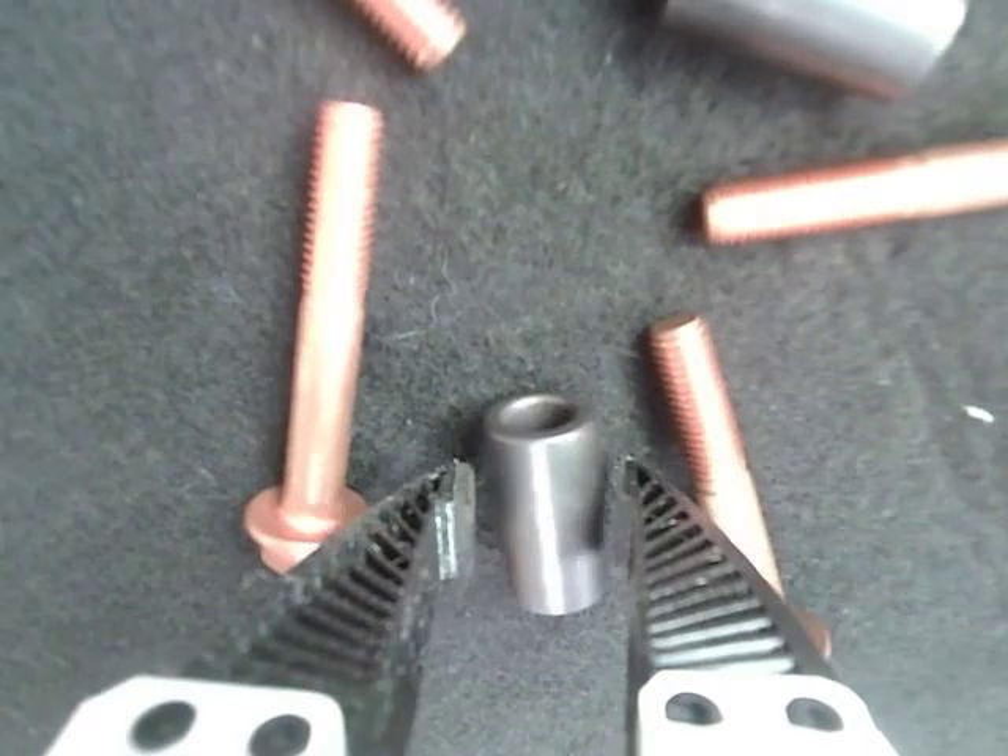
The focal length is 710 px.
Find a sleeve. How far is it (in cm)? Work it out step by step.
Location: (544, 537)
Edges: (532, 395), (576, 612)
Apparent span = sqrt((576 - 532)^2 + (612 - 395)^2) = 221 px
Real span ≈ 3.9 cm
Depth = focal length * real span / apparent span = 710 * 3.9 / 221 = 12.5 cm
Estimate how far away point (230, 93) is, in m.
0.116
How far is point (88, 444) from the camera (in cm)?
13.8
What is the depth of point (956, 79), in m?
0.119
